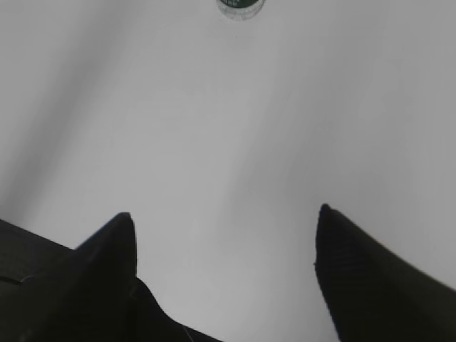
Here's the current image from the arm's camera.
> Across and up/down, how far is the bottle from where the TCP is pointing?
0.8 inches right, 2.3 inches up.
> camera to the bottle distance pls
Approx. 17.5 inches.
